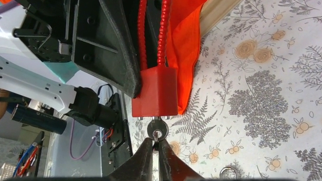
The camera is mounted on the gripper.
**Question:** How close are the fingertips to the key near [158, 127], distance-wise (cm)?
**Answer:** 1.6 cm away.

